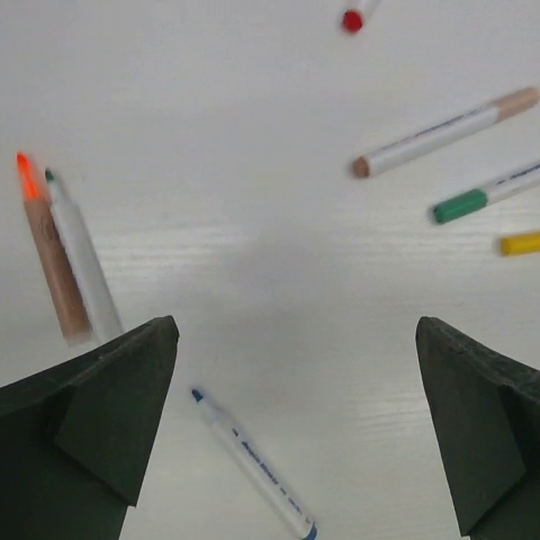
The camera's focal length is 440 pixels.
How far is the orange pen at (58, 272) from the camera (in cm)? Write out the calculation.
True size ≈ 10.5 cm
Edges: (22, 153), (80, 342)
Size in pixels = √((80 - 22)² + (342 - 153)²) = 198 px
Depth = focal length × true size / size in pixels = 440 × 10.5 / 198 = 23.3 cm
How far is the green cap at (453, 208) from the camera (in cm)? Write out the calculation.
True size ≈ 3.1 cm
Edges: (435, 216), (485, 196)
Size in pixels = √((485 - 435)² + (216 - 196)²) = 54 px
Depth = focal length × true size / size in pixels = 440 × 3.1 / 54 = 25.3 cm
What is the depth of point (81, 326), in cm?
24.0
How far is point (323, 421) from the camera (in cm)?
26.1
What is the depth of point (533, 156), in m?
0.270
